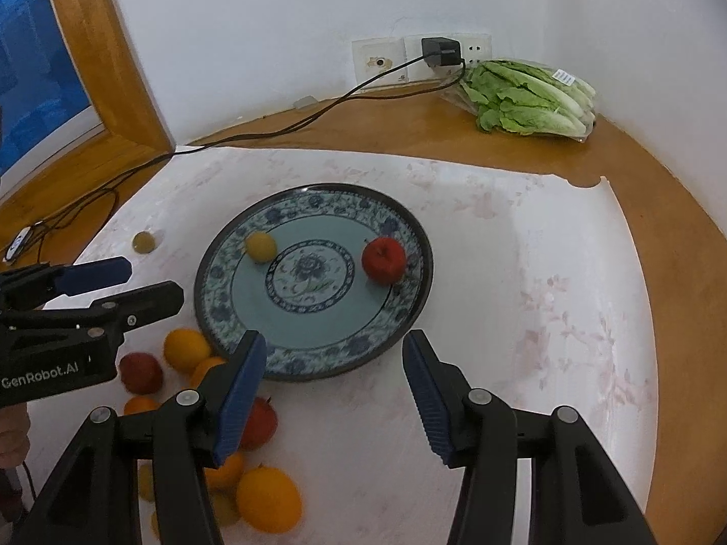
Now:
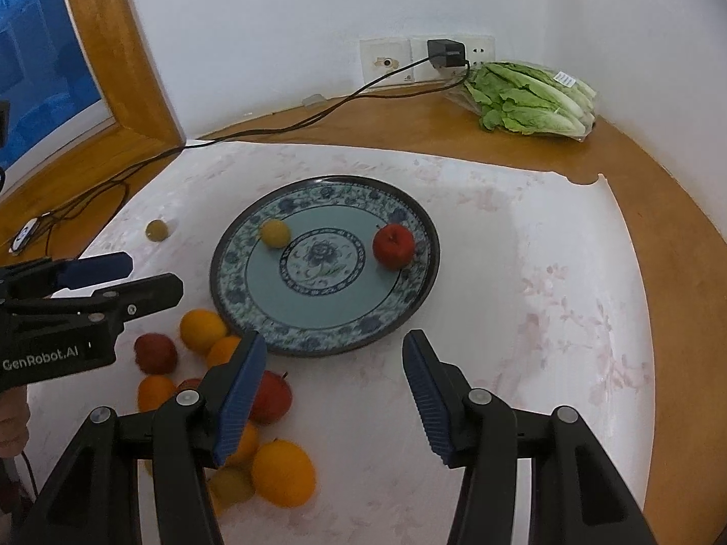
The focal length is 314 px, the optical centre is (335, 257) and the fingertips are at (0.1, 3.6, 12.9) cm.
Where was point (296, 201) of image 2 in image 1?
[284, 211]
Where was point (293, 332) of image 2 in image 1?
[279, 353]
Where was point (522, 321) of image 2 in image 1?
[521, 338]
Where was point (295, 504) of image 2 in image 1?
[281, 529]
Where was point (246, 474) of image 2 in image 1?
[231, 500]
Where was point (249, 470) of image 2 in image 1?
[233, 496]
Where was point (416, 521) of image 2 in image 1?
out of view
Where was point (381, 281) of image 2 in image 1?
[371, 297]
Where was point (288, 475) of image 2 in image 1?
[274, 500]
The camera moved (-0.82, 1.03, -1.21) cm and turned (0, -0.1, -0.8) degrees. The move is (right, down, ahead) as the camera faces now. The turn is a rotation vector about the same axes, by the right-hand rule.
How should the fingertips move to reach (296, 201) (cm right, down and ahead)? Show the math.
Same point in image 1: (284, 211)
Lens distortion: small
Without the rotation = (284, 211) rotated by (0, 0.1, 0.8) degrees = (285, 210)
Parallax in x = 285 - 296 = -11 px
Pixels from centre = 285 - 335 = -50 px
Depth = (focal length · move right - pixels from centre · move ahead) / parallax = (314 · (-0.82) - (-50) · (-1.21)) / (-11) = (-257.48 - 60.5) / (-11) = -317.98 / (-11) = 28.9 cm
Right of the camera = (x - centre x) · depth / focal length = (296 - 335) · 28.9 / 314 = -3.6 cm
Down from the camera = (y - centre y) · depth / focal length = (201 - 257) · 28.9 / 314 = -5.2 cm
Offset = (right, down, depth) - fingertips = (-3.6, -5.2, 28.9) - (0.1, 3.6, 12.9) = (-3.7, -8.8, 16.0) cm
If I closed now, would that point be between the fingertips? no
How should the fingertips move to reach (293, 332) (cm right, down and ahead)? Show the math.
Same point in image 1: (279, 353)
Lens distortion: too large to triangulate
Depth ≈ 20.2 cm
Right of the camera ≈ -2.7 cm
Down from the camera ≈ 5.0 cm
Offset = (right, down, depth) - fingertips = (-2.7, 5.0, 20.2) - (0.1, 3.6, 12.9) = (-2.8, 1.4, 7.3) cm
If I closed now, would that point be between the fingertips? no
